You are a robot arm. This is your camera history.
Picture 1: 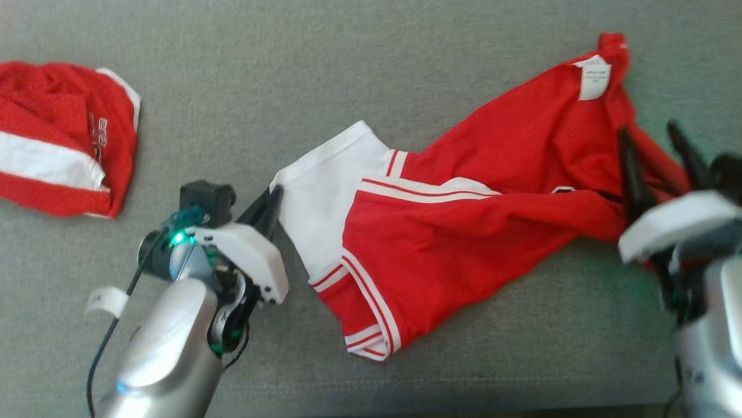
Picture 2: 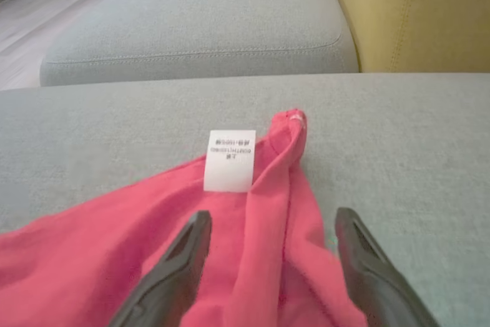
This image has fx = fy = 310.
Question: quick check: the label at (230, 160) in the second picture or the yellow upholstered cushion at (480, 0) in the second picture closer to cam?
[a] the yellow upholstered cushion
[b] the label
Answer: b

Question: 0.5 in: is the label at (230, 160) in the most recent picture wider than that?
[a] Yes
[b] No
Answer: a

